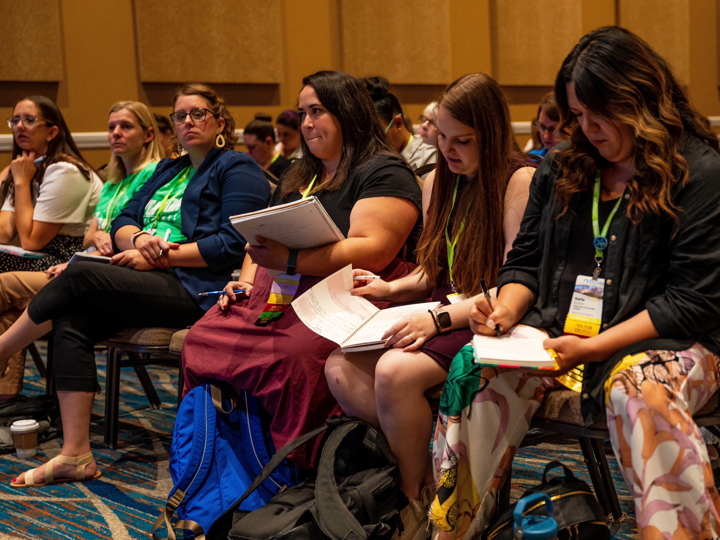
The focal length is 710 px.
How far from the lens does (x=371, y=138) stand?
238cm

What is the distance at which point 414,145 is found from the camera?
11.3ft

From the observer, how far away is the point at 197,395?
212 centimetres

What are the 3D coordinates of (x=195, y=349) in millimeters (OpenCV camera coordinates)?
(-515, 247, 2213)

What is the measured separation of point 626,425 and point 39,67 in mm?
4999

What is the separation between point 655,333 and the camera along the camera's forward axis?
146cm

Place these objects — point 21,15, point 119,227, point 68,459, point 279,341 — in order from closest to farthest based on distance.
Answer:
point 279,341
point 68,459
point 119,227
point 21,15

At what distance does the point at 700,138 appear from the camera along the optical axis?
1.55 meters

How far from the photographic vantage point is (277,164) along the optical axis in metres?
5.20

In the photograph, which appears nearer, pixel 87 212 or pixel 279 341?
pixel 279 341

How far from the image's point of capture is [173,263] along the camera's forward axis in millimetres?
2646

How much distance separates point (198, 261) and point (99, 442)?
894 millimetres

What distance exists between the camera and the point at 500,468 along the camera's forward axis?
1.58 m

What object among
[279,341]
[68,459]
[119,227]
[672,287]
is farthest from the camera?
[119,227]

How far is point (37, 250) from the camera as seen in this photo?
3.32 m

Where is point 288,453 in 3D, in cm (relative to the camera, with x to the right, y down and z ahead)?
(-19, 47, 182)

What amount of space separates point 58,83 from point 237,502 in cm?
437

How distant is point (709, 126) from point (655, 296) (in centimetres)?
42

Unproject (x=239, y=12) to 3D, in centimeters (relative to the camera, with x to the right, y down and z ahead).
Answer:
(-99, -211, 580)

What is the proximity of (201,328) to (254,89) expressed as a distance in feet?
13.5

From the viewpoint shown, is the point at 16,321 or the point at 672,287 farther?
the point at 16,321

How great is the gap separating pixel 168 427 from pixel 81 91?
10.9ft
